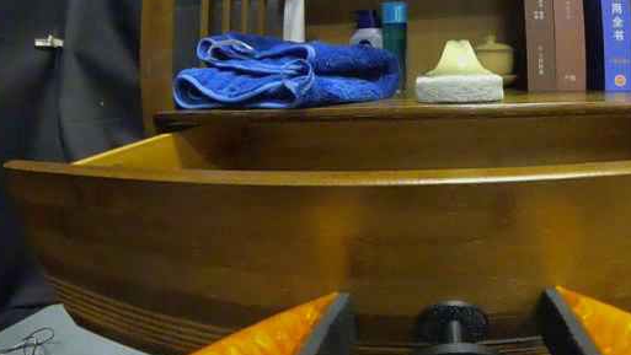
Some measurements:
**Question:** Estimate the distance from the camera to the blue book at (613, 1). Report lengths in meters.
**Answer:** 0.329 meters

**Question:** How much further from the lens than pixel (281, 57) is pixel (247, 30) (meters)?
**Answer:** 0.159 meters

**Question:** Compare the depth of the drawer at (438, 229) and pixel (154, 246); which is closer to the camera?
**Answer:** the drawer at (438, 229)

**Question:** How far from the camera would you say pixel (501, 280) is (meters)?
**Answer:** 0.133 meters

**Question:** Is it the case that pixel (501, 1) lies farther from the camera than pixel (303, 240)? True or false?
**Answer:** true

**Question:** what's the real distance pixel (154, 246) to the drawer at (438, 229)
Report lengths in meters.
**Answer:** 0.128 meters

